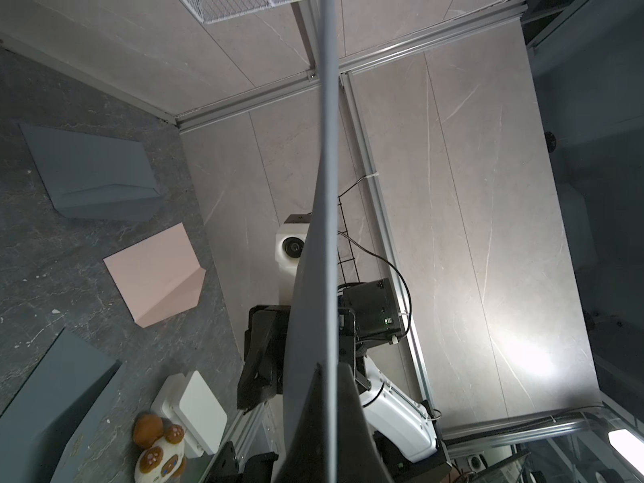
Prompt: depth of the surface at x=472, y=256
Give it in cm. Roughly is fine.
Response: roughly 73 cm

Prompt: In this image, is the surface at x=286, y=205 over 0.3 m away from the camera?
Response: yep

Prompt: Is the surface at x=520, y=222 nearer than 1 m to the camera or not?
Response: yep

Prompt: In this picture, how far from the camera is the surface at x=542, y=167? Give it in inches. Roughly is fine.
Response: roughly 27 in

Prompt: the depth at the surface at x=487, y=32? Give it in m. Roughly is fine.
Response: roughly 0.66 m

